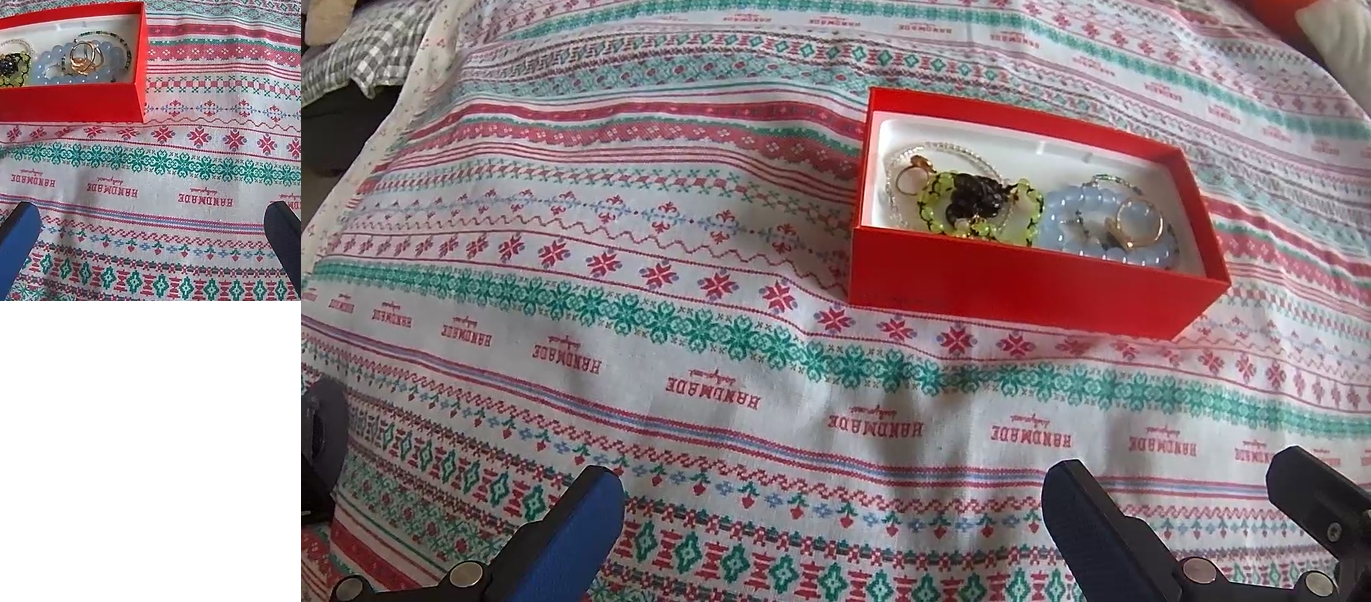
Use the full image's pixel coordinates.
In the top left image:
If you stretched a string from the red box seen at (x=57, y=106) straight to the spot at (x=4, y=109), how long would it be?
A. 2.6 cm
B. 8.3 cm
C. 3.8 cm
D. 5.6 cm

D

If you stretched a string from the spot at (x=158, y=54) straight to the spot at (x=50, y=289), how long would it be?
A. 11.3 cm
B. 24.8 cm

B

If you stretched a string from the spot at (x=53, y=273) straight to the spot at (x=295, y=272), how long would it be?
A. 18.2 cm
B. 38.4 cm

A

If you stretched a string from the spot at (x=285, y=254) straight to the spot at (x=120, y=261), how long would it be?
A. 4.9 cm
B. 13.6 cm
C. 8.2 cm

B

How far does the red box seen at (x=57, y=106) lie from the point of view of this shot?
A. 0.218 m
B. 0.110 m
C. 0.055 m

A

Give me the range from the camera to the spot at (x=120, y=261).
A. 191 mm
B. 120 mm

A

